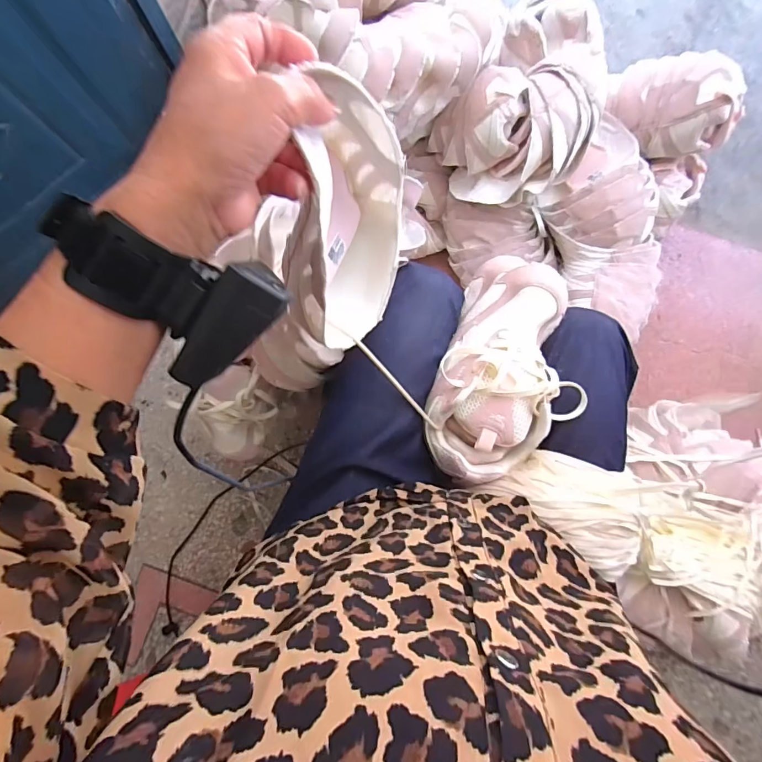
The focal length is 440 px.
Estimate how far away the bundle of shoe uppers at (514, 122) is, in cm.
74.4
